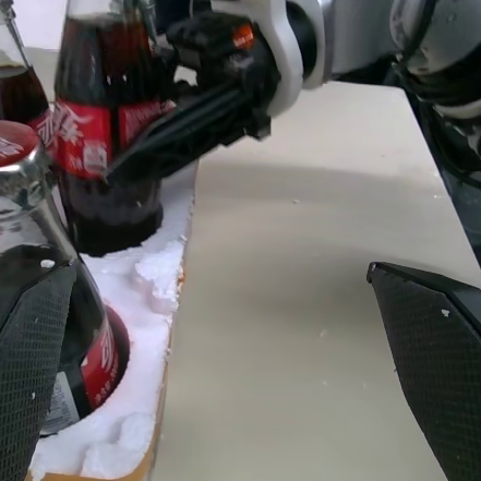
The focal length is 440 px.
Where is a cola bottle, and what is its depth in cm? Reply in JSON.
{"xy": [109, 69], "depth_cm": 18.6}
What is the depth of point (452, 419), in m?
0.071
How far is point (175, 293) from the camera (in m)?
0.180
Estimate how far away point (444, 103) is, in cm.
28.5
